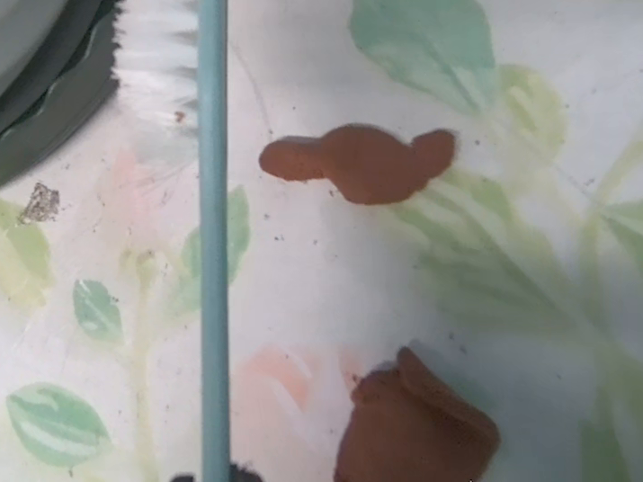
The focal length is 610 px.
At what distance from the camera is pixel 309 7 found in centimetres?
17.5

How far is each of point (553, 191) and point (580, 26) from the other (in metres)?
0.04

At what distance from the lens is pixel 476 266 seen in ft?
0.52

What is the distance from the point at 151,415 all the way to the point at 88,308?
35mm

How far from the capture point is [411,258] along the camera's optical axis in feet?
0.53

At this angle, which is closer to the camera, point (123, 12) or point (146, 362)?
point (123, 12)

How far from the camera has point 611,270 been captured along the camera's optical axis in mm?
152

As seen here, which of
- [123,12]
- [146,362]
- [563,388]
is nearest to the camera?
[123,12]

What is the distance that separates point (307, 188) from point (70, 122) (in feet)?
0.26

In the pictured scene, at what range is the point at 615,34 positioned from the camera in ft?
0.52

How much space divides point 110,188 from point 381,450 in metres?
0.10

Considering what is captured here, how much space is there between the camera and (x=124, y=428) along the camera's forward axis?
0.17 m

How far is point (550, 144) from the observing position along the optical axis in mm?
158

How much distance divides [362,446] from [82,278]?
9.1cm

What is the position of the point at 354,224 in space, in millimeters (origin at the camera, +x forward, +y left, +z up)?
(164, -7, 5)

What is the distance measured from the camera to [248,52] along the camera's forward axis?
0.18 m

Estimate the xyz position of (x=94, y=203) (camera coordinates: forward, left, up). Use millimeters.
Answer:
(182, 71, 10)

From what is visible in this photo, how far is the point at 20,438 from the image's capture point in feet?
0.58

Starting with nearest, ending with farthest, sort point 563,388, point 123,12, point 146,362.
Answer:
point 123,12, point 563,388, point 146,362

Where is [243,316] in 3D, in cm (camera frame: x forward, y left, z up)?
(16.6, 2.2, -1.8)

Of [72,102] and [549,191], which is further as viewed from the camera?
[72,102]

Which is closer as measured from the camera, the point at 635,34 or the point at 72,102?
the point at 635,34

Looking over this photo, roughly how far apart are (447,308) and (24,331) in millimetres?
124
